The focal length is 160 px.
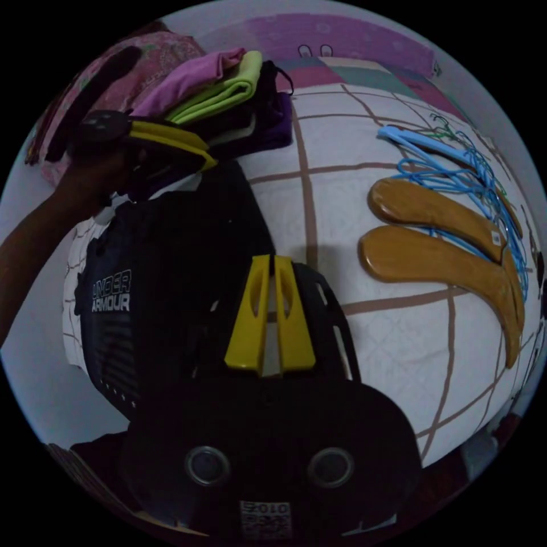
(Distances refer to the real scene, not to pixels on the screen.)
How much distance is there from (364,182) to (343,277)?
186 millimetres

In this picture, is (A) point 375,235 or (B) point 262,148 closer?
(A) point 375,235

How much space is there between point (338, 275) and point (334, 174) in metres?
0.192

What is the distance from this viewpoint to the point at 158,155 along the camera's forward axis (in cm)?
25.4

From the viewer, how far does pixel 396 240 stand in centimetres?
18.0

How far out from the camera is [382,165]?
0.734ft

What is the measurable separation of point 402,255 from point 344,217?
0.348 feet

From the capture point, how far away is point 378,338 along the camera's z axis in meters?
0.185

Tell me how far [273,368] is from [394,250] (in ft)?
0.778

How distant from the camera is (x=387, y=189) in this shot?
187 mm

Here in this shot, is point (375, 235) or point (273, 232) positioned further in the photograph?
point (273, 232)

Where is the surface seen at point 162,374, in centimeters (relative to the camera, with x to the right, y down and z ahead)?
(-22.6, 20.0, 25.1)

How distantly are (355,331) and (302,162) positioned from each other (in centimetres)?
32.2

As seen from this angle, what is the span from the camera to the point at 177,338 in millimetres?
256

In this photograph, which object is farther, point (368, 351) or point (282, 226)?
point (282, 226)

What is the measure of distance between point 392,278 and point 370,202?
0.125 m

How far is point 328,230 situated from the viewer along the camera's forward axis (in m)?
0.231

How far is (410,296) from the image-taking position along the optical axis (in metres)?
0.182

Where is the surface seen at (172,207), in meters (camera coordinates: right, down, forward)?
(-0.234, -0.167, 0.315)

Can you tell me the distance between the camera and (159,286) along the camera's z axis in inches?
11.14

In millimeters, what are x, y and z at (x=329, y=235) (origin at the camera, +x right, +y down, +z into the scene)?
(88, -65, 229)
